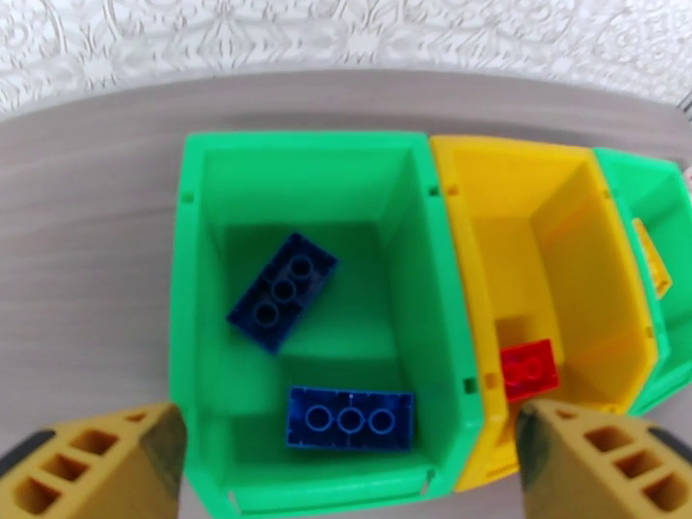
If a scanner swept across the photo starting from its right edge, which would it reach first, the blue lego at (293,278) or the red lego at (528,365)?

The red lego.

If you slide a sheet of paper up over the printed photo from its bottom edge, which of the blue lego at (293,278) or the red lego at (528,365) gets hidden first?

The red lego.

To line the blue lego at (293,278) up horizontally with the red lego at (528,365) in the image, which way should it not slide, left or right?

Left.

